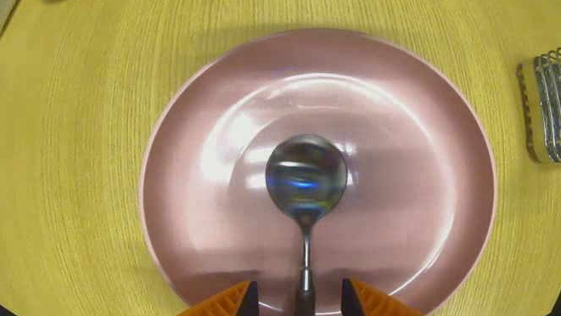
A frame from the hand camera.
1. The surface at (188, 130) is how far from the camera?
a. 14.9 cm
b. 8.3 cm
a.
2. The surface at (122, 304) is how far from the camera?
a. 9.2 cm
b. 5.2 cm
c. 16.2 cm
c.
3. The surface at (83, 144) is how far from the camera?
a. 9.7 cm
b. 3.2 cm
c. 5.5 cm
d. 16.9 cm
d.
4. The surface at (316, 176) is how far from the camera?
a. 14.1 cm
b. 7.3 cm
a.
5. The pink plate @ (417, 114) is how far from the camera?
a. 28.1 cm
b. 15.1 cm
b.
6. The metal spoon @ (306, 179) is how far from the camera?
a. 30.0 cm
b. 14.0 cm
b.
